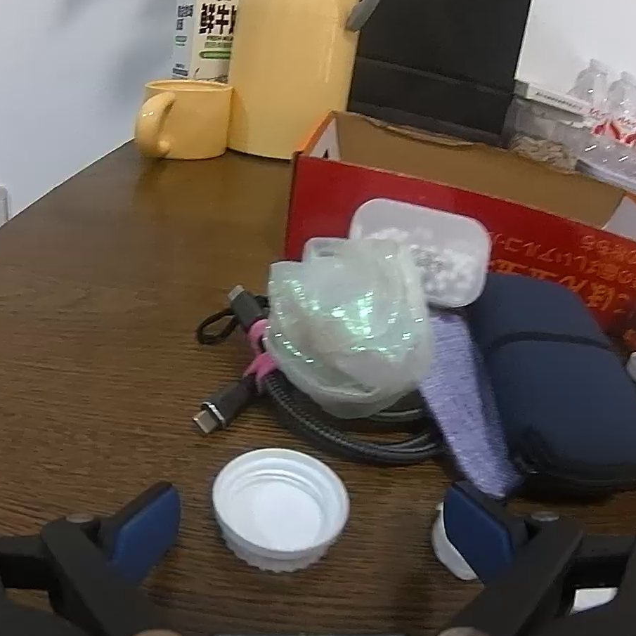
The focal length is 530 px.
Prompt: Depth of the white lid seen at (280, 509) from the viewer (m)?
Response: 0.161 meters.

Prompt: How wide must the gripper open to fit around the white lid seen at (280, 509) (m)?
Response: 0.042 meters.

